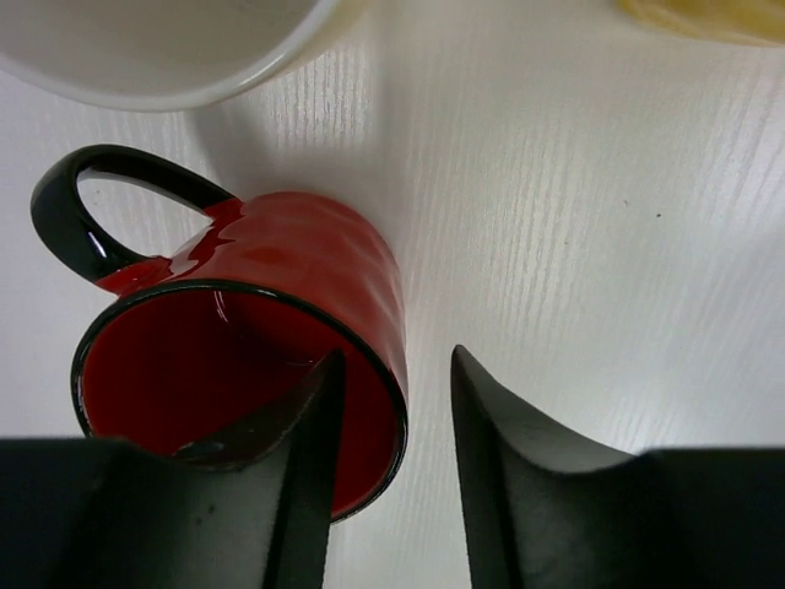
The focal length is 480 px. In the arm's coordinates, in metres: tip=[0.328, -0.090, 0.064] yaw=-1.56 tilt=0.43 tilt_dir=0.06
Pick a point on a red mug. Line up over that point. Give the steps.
Red mug: pixel (216, 325)
Going straight down, the gripper lands at: (394, 357)
Error right in the image ≈ -0.072 m
Error up in the image ≈ -0.010 m, after correcting for the viewing angle (in raw pixels, the point is above the landing spot)
Image right, in the arm's axes = (cos(yaw), sin(yaw)) = (cos(-1.56), sin(-1.56)) = (0.011, -1.000)
Image up, in the arm's axes = (-sin(yaw), cos(yaw)) = (1.000, 0.011)
Move = error right × image right + error up × image up = -0.072 × (0.011, -1.000) + (-0.010) × (1.000, 0.011) = (-0.011, 0.072) m
Target = tip + move = (0.328, -0.090) + (-0.011, 0.072) = (0.317, -0.018) m
Length of the move = √((-0.011)² + 0.072²) = 0.073 m
Lined up before moving (within 0.02 m)? 0.073 ≥ 0.02, so no
